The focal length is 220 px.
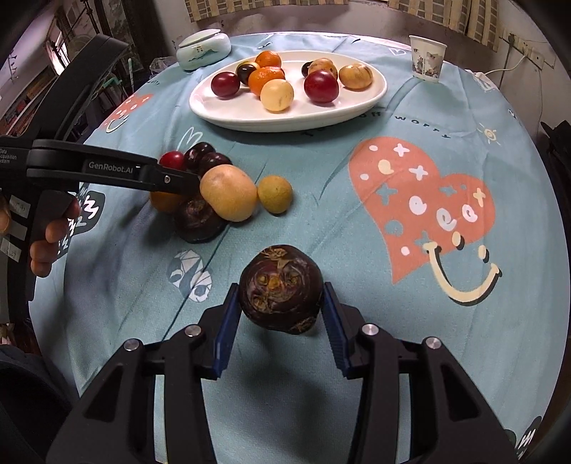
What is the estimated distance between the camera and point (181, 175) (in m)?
0.147

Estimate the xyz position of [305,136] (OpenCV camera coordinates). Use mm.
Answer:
(22, -94, 200)

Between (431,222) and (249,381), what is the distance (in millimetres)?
174

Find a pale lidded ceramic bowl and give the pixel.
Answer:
(203,48)

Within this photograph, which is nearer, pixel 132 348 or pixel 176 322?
pixel 132 348

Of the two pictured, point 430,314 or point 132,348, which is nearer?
point 132,348

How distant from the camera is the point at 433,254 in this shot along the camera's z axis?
13.4 cm

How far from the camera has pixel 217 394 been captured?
111mm

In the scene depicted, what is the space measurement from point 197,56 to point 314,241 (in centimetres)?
49.3

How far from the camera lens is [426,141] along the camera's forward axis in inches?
7.12

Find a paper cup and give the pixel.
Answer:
(427,59)

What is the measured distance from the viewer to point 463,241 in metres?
0.132

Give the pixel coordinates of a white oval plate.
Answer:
[221, 114]

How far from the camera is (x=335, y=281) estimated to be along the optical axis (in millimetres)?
138

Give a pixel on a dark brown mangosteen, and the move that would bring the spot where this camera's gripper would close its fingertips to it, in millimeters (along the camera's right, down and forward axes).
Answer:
[281, 287], offset (-2, -11, -28)

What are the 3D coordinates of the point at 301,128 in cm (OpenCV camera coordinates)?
(1.6, -9.4, 18.2)

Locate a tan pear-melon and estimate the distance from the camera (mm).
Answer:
[229, 192], 142 mm

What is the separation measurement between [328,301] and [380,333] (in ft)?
0.104

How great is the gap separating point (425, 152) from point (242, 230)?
0.620 ft

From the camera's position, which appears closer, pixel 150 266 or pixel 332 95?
pixel 150 266

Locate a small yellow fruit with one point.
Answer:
(274, 194)

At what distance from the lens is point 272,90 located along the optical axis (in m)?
0.199

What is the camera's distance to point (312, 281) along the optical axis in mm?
104
